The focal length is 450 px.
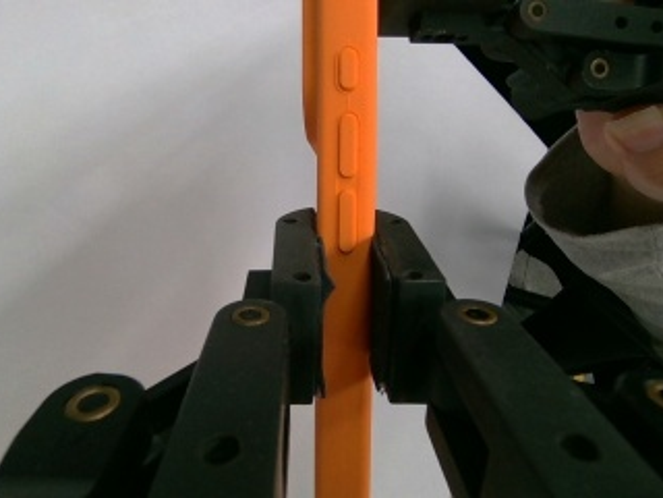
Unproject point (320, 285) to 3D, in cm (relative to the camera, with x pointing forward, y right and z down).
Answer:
(6.8, -0.2, 0.5)

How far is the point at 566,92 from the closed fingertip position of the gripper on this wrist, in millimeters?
80

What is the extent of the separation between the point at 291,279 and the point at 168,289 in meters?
0.141

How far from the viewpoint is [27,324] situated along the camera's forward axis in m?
0.157

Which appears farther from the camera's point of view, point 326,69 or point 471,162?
point 471,162

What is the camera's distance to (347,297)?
3.20 inches

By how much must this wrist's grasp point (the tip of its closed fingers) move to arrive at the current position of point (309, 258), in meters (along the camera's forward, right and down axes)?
(-0.039, -0.008, -0.005)

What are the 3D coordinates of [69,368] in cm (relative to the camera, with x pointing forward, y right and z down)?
(15.9, -9.6, 4.4)

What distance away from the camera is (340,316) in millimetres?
82

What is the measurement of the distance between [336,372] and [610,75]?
0.351 feet

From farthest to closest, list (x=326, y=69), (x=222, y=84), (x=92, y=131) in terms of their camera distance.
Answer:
(x=222, y=84) > (x=92, y=131) > (x=326, y=69)

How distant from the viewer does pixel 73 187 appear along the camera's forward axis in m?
0.184

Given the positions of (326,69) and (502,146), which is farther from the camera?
(502,146)

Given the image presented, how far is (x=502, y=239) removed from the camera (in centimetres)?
36.9

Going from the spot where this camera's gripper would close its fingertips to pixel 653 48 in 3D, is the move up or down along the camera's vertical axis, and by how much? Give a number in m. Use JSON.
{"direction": "up", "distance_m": 0.059}

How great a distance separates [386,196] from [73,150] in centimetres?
18.9

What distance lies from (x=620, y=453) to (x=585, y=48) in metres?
0.115

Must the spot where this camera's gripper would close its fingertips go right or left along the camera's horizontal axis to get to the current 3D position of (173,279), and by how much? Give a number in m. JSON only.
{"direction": "left", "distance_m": 0.075}

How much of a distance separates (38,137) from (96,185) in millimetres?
30

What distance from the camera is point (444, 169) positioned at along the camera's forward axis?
1.183ft

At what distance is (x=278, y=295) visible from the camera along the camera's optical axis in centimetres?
6.8

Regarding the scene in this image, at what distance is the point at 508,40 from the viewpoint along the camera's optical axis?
4.87 inches

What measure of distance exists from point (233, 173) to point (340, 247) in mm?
171

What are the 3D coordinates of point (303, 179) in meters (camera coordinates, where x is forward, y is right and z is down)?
(0.266, -0.017, -0.041)

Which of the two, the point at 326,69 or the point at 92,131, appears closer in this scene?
the point at 326,69

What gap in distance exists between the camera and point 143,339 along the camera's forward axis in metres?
0.179

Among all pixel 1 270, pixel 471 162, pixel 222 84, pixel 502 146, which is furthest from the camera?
pixel 502 146
